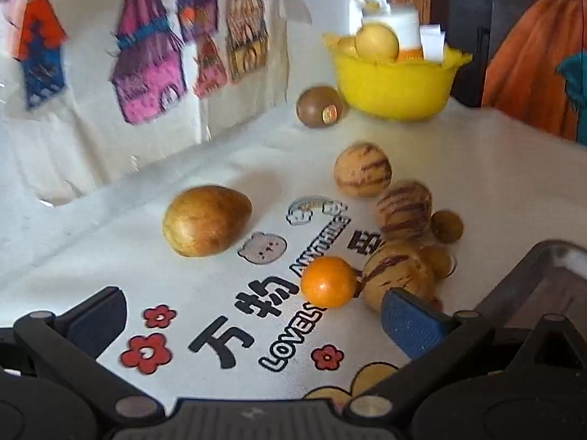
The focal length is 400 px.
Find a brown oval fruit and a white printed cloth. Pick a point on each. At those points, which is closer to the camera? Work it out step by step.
Brown oval fruit: pixel (207, 220), depth ≈ 27.4 cm
White printed cloth: pixel (493, 165), depth ≈ 41.8 cm
Compare the depths: 27.4 < 41.8
Closer to the camera: brown oval fruit
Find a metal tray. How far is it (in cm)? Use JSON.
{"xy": [574, 252], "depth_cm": 25.6}
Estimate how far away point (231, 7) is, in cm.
38.7
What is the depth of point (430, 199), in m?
0.30
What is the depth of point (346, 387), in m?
0.20
